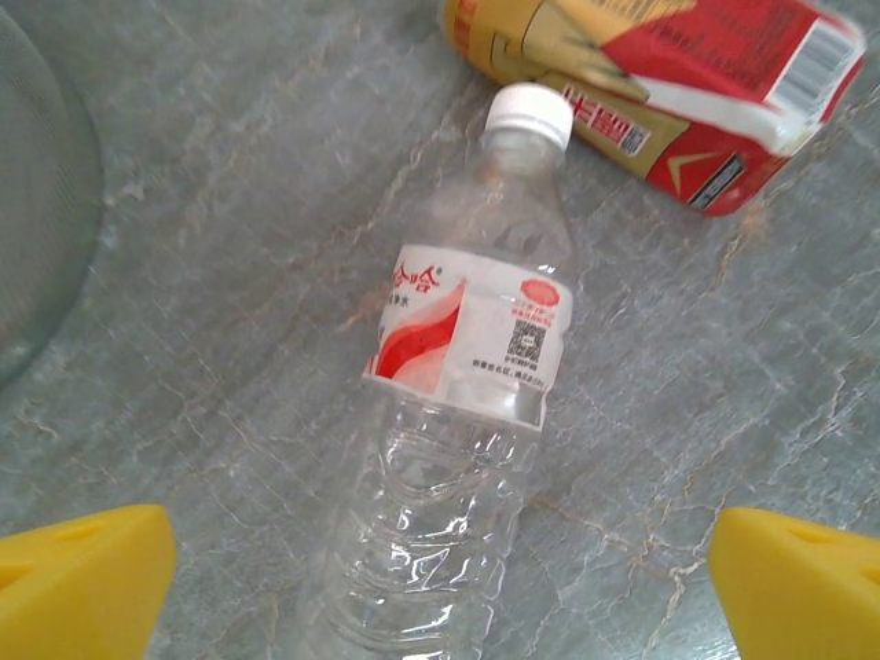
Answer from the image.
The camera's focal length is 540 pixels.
From the current fingertip position, the red-white label seen at column 472, row 326 is reached by moving 0.9 centimeters right, 0.1 centimeters up and 8.0 centimeters forward.
From the current fingertip position, the QR-coded bottle seen at column 407, row 567 is reached by moving 0.9 centimeters left, 5.9 centimeters down and 4.2 centimeters forward.
From the current fingertip position, the grey bag-lined round bin seen at column 50, row 158 is reached by moving 15.8 centimeters left, 4.1 centimeters up and 15.3 centimeters forward.
